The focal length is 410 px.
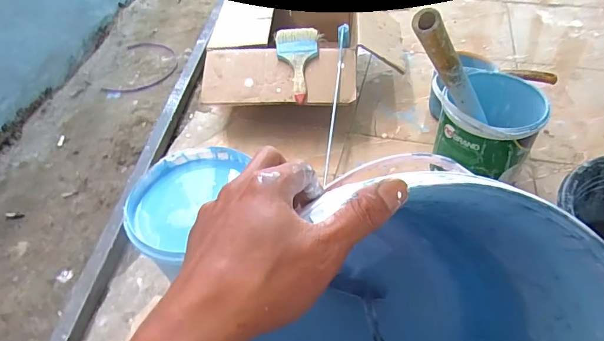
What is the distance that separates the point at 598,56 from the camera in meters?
1.162

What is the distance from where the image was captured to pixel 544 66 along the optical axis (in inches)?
45.53

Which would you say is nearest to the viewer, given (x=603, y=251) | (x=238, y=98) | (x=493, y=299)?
(x=603, y=251)

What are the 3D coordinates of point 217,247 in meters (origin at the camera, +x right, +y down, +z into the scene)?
(-0.043, 0.039, 0.209)

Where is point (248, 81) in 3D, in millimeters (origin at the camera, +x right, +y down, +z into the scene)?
(-121, -201, 933)

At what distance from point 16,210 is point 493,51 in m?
1.294

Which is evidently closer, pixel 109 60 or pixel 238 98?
pixel 238 98

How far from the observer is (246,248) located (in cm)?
20.5

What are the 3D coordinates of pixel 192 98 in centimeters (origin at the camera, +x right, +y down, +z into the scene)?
(-29.7, -19.3, 112.1)

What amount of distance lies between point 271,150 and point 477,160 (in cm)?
57.0

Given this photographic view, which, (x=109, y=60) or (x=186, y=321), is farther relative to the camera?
(x=109, y=60)

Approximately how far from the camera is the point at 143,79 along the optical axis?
3.988 feet

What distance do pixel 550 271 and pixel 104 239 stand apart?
695mm

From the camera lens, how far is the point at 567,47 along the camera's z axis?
3.965 ft

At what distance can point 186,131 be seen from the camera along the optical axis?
39.51 inches

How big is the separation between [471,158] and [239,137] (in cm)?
49.4

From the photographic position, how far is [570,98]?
3.357 ft

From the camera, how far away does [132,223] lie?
0.600 meters

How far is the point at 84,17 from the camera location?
128.3 centimetres

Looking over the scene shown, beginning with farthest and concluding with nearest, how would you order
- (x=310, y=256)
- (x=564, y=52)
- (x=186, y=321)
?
(x=564, y=52)
(x=310, y=256)
(x=186, y=321)

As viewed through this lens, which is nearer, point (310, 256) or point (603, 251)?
point (310, 256)

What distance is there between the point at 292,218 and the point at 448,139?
2.048 ft

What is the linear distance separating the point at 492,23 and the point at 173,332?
1402 millimetres
